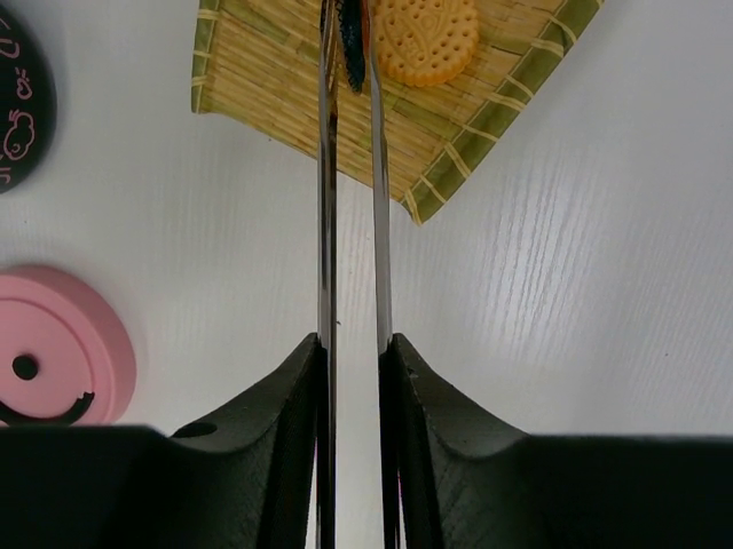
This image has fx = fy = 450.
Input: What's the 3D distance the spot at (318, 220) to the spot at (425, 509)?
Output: 197mm
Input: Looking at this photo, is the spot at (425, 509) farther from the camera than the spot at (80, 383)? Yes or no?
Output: No
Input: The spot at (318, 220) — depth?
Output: 247mm
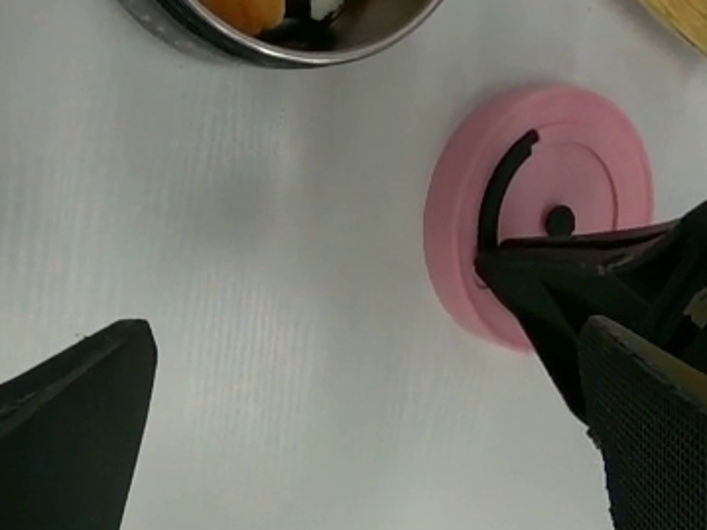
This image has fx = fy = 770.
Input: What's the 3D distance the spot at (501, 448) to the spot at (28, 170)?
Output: 252mm
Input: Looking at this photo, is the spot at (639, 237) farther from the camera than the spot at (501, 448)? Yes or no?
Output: No
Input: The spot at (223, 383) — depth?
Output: 298mm
